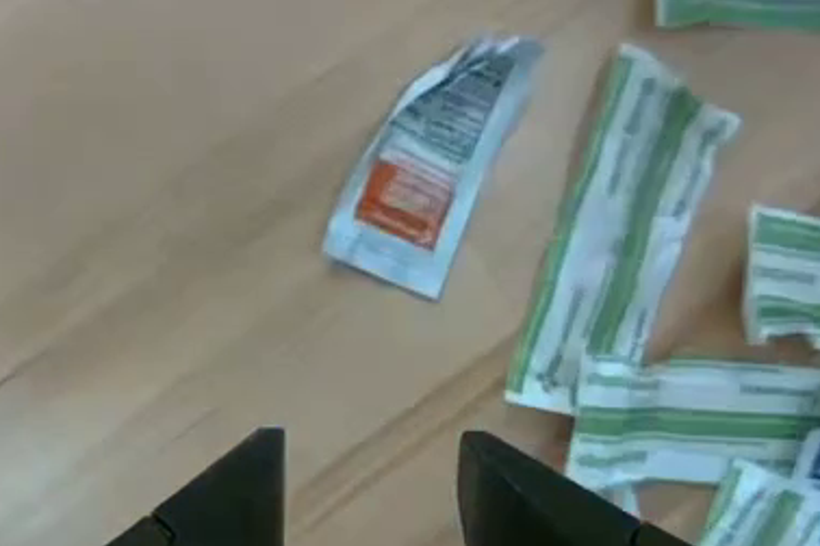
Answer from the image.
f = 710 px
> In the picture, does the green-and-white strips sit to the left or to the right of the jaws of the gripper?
Right.
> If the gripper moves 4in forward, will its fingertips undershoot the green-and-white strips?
No.
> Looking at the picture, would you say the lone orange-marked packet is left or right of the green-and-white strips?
Left.
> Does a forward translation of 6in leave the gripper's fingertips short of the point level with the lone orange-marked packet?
No.
